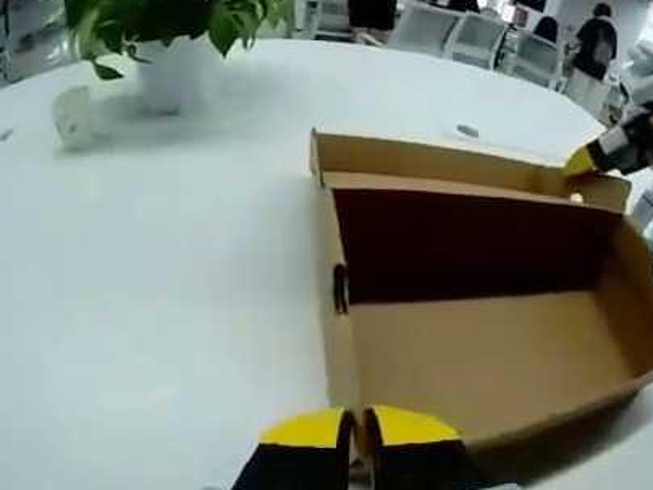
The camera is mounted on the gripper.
> Which is nearest the camera out of the spot at pixel 577,374 and the spot at pixel 459,107?
the spot at pixel 577,374
> Which is nearest the camera out of the spot at pixel 372,366 and the spot at pixel 354,144?
the spot at pixel 372,366
> Which is nearest the camera out of the spot at pixel 513,4 and the spot at pixel 198,70?
the spot at pixel 198,70
